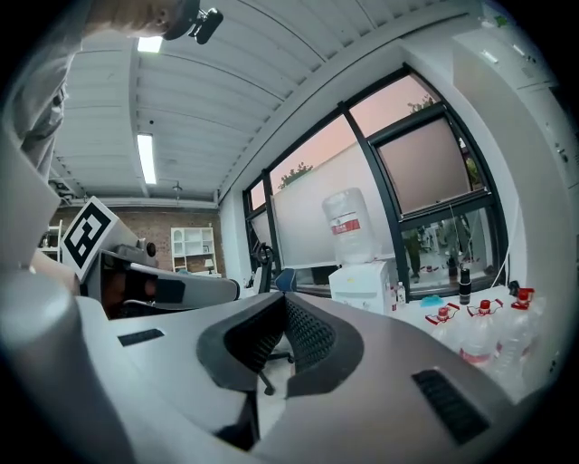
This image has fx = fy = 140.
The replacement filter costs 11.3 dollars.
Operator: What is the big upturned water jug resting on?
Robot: The big water jug is on top of a white dispenser.
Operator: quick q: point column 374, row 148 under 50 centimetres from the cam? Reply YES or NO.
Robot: NO
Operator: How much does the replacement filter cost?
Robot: The replacement filter costs 11.3 dollars.
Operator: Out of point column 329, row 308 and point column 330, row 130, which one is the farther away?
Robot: point column 330, row 130
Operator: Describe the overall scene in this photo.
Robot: This is a wide fisheye view of an indoor room with a white ceiling, a brick wall at the back and large dark-framed windows. A water dispenser and several plastic bottles stand near the windows, and a large grey gripper fills the foreground. A black-and-white square marker is visible on the left.
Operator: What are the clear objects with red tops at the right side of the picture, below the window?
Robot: Large plastic bottles
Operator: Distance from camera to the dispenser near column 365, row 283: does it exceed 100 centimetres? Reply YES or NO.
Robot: NO
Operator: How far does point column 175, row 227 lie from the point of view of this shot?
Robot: roughly 286.7 centimetres
